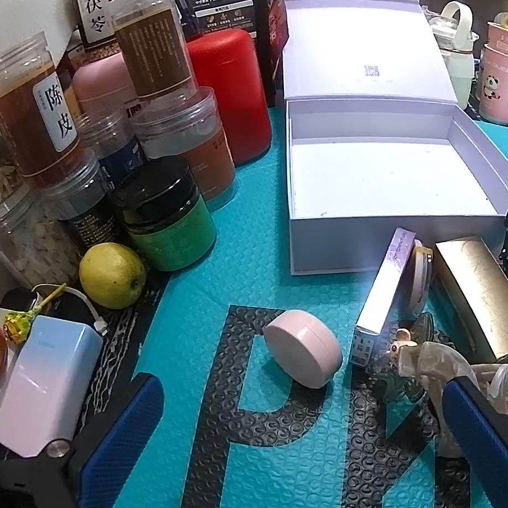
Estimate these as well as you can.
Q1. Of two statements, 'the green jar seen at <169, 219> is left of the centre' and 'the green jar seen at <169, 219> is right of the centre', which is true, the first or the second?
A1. the first

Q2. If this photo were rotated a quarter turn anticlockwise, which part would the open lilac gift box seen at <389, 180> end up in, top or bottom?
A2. top

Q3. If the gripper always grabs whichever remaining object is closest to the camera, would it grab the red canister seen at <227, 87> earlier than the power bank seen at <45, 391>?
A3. no

